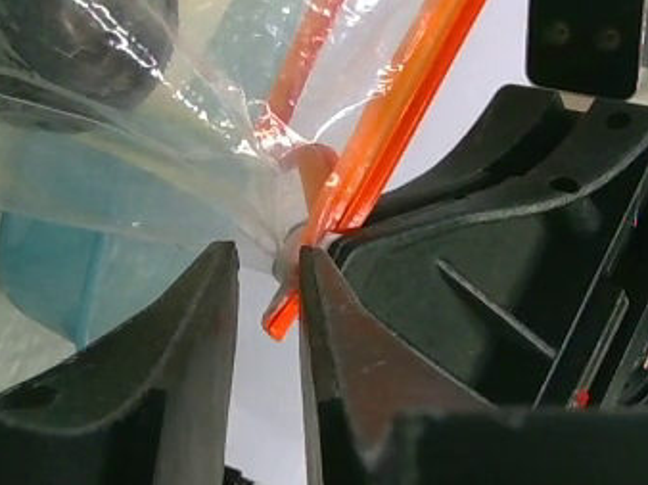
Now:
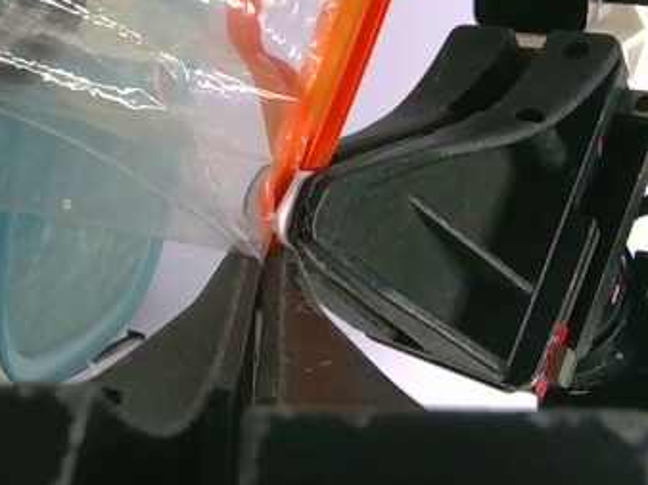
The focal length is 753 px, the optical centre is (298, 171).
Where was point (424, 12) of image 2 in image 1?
[482, 84]
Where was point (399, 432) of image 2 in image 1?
on the gripper
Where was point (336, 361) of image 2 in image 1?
on the gripper
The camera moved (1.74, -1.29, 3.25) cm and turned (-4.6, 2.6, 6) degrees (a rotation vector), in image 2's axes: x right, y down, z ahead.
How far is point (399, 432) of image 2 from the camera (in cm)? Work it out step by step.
Match in image 1: it moves with the camera, so can't triangulate
Depth by eye ≈ 3.3 cm
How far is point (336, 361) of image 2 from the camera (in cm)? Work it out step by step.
Match in image 1: it moves with the camera, so can't triangulate
Depth by eye ≈ 8.8 cm
